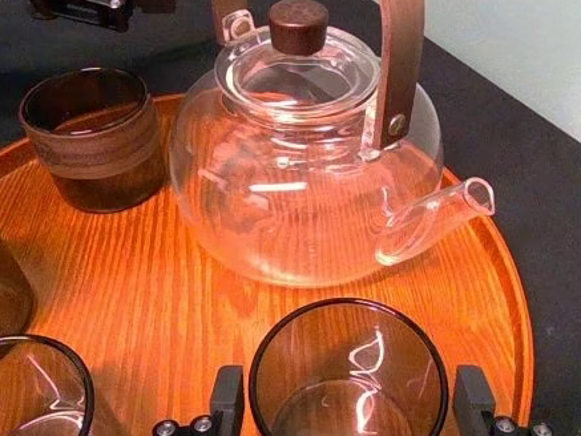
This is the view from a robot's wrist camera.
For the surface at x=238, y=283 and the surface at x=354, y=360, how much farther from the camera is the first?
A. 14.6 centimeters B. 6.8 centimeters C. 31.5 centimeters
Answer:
B.
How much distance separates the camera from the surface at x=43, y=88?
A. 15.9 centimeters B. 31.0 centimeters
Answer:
B.
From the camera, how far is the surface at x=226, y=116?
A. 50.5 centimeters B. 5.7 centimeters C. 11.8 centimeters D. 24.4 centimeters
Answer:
D.
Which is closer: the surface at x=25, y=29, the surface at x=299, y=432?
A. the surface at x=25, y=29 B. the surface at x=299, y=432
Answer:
B.
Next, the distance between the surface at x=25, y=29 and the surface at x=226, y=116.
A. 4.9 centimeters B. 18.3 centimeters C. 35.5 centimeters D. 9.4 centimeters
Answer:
C.
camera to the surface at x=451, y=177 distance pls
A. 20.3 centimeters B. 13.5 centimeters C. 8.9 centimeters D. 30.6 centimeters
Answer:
D.
